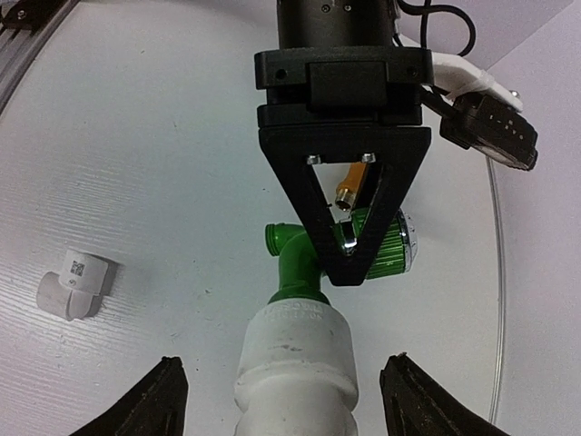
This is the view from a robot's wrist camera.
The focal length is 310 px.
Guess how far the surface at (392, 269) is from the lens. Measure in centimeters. 14.6 centimeters.
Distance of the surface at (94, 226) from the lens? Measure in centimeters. 24.9 centimeters.
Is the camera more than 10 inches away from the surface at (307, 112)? No.
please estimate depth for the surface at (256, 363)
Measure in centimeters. 7.7 centimeters.
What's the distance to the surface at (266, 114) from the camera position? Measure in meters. 0.114 meters.
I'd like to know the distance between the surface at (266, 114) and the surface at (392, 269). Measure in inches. 3.7 inches.
